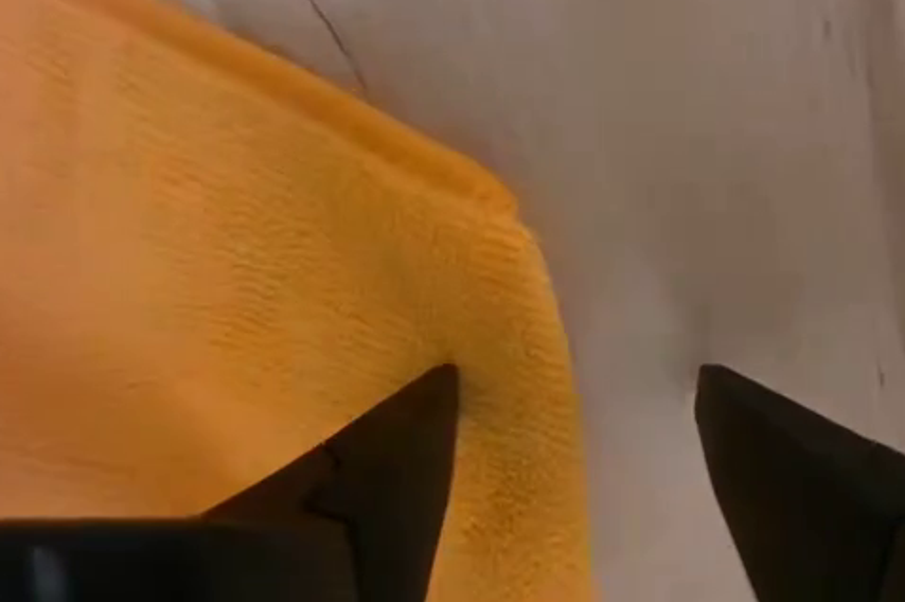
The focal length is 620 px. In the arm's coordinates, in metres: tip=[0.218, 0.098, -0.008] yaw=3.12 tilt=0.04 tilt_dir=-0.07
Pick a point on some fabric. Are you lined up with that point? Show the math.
Fabric: at (220, 252)
Spot straight below the gripper: (588, 387)
Gap right in the picture ≈ -0.060 m
Gap up in the picture ≈ 0.026 m
Picture right, in the arm's axes = (cos(yaw), sin(yaw)) = (cos(3.12), sin(3.12)) = (-1.000, 0.022)
Picture up, in the arm's axes = (-sin(yaw), cos(yaw)) = (-0.022, -1.000)
Move = gap right * picture right + gap up * picture up = -0.060 * (-1.000, 0.022) + 0.026 * (-0.022, -1.000) = (0.059, -0.027) m
Goal = tip + move = (0.218, 0.098) + (0.059, -0.027) = (0.277, 0.071) m
Distance to move = sqrt(0.059^2 + (-0.027)^2) = 0.065 m
Lined up (within 0.02 m)? 0.065 >= 0.02, so no
